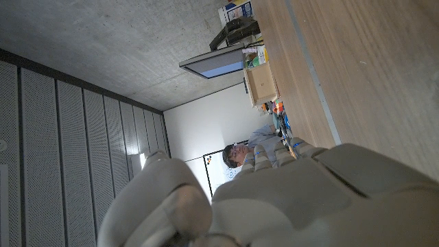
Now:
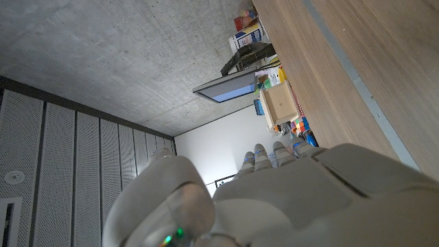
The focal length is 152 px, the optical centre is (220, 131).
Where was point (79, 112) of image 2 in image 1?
[59, 81]
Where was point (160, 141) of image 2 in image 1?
[149, 115]
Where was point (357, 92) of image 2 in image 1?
[312, 79]
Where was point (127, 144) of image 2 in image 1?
[114, 117]
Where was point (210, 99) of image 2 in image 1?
[198, 74]
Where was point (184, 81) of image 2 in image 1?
[172, 53]
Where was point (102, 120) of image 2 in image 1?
[85, 90]
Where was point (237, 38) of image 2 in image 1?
[227, 10]
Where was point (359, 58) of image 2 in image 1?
[313, 50]
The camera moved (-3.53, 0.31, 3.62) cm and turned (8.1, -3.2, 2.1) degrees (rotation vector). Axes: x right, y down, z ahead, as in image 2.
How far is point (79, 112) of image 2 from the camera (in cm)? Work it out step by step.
Same point in image 1: (59, 81)
Lens distortion: small
With the camera's turn undone = (59, 81) rotated by (-8.1, 3.2, -2.1) degrees = (79, 111)
Shift in y = 111 - 112 = -1 px, too small to triangulate
Depth by eye ≈ 136.8 cm
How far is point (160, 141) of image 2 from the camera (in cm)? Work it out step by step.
Same point in image 1: (149, 115)
Lens distortion: small
With the camera's turn undone = (149, 115) rotated by (-8.1, 3.2, -2.1) degrees = (159, 139)
Shift in y = 139 - 141 = -2 px, too small to triangulate
Depth by eye ≈ 227.9 cm
